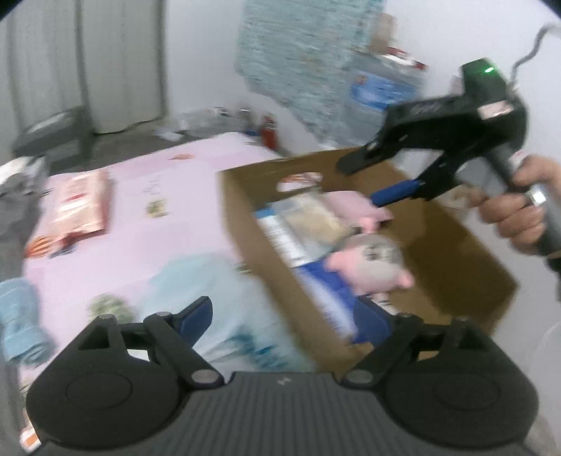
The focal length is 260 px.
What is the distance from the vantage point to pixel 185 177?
1.738 ft

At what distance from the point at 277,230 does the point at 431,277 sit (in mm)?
269

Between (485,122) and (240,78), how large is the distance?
6.975 feet

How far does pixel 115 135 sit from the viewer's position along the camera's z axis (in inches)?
68.36

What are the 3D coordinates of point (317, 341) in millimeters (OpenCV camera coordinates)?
(31, 94, 226)

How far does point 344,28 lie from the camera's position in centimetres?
86.6

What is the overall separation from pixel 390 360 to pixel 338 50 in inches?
50.43

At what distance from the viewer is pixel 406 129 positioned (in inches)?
6.17

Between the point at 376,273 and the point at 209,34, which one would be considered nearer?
the point at 376,273

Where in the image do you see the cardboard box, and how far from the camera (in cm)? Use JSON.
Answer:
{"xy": [456, 253], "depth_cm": 34.3}

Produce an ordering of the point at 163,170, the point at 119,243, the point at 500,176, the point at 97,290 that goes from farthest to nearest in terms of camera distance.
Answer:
1. the point at 163,170
2. the point at 119,243
3. the point at 97,290
4. the point at 500,176

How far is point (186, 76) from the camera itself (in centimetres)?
163.5

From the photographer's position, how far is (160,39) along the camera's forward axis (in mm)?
1465

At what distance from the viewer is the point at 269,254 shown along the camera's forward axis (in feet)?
0.900

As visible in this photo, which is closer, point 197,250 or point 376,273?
point 376,273

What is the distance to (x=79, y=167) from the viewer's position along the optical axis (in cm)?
133.2

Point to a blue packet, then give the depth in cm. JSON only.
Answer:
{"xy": [333, 291], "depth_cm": 30.8}

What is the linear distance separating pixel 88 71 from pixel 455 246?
2479 millimetres

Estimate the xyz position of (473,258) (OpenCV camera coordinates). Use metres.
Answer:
(0.284, 0.030, 0.318)
